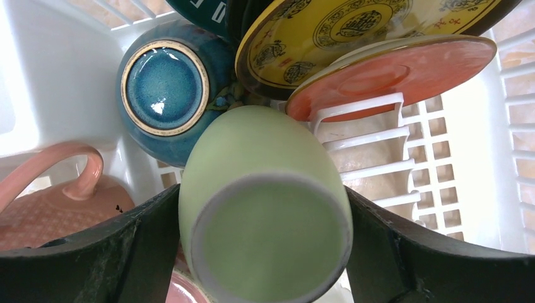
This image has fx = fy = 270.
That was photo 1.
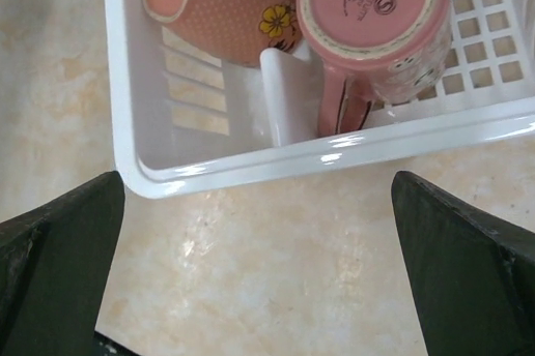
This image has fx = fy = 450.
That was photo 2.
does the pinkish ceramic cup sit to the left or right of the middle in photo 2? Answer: right
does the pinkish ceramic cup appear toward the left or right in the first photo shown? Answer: left
